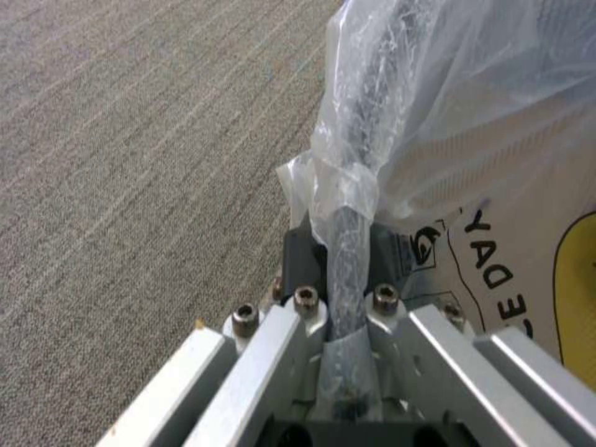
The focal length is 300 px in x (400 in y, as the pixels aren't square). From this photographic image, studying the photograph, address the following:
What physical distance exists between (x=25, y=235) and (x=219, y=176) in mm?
283

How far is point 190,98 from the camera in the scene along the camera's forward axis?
59.1 centimetres

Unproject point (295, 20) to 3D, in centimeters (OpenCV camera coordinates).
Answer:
(-0.5, -38.5, 75.3)

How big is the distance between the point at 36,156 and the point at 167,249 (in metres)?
0.267

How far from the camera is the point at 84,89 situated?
57.2 centimetres

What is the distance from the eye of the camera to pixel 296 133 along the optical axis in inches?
22.86

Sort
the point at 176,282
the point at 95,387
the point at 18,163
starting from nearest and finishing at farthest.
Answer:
the point at 95,387 → the point at 176,282 → the point at 18,163

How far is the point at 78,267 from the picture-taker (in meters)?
0.422

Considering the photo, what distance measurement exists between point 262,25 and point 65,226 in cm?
52.7

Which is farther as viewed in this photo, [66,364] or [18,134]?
[18,134]

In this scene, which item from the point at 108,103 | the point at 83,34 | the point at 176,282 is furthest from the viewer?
the point at 83,34

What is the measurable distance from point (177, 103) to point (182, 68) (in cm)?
8.3

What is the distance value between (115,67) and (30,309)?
0.389m

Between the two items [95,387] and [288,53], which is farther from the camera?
[288,53]

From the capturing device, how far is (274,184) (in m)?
0.521

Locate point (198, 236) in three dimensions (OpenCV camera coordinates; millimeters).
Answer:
(-150, 12, 464)

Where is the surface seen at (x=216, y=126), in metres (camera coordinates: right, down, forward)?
(-0.150, -0.140, 0.567)

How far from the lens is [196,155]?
1.742 feet

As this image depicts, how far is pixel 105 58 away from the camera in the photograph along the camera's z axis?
615 millimetres

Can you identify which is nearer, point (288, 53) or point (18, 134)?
point (18, 134)

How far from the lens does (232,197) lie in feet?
1.648

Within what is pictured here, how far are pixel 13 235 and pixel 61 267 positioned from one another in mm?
85

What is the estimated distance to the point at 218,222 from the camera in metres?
0.478
